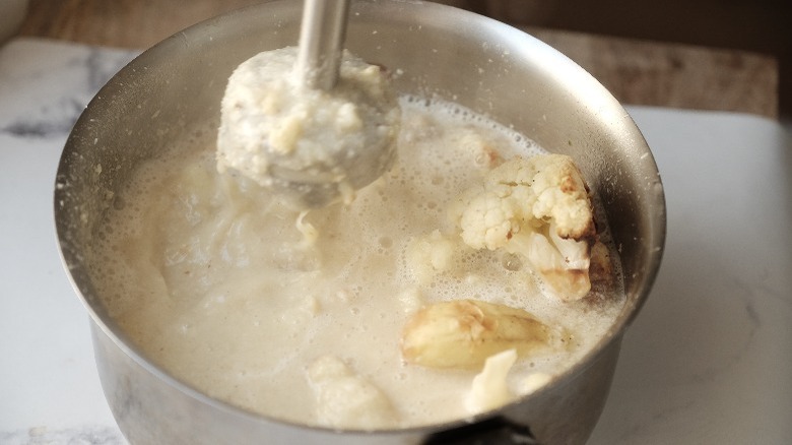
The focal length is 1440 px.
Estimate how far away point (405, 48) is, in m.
0.557
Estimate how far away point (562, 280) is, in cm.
48.5
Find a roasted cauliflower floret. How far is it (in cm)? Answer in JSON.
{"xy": [534, 219], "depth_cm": 48.9}
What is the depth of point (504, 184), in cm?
50.0
